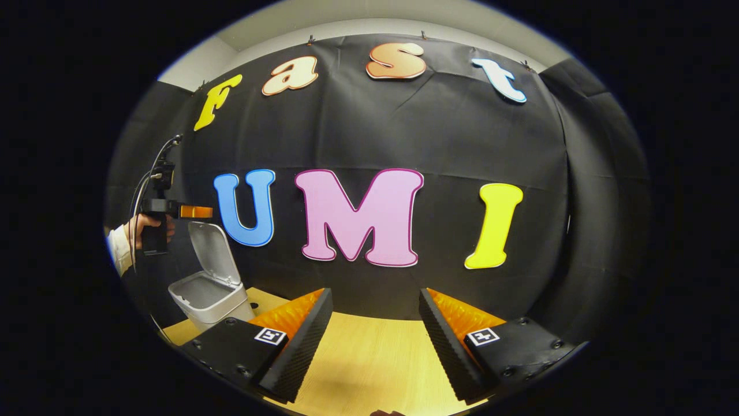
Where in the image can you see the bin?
(209, 297)

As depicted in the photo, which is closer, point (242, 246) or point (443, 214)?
point (443, 214)

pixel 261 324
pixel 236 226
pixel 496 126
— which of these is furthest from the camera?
pixel 236 226

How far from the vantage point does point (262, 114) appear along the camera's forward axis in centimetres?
52.4

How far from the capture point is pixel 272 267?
2.261 feet

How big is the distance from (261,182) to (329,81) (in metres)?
0.491

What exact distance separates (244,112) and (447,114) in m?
0.795

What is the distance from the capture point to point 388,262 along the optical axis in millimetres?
605

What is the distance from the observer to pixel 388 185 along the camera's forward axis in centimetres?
53.4

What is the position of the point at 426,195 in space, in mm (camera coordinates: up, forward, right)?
(60, 528, 161)

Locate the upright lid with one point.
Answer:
(215,252)

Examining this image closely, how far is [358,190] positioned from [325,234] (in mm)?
203

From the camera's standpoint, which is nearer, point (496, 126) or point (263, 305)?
point (496, 126)

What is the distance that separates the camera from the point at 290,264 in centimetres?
66.7

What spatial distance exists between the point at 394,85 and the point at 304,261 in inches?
30.96

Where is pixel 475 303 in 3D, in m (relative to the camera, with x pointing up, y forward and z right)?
(-0.452, 0.626, 0.453)

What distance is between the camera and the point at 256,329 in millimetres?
63

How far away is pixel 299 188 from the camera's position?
577mm

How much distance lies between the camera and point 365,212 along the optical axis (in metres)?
0.566
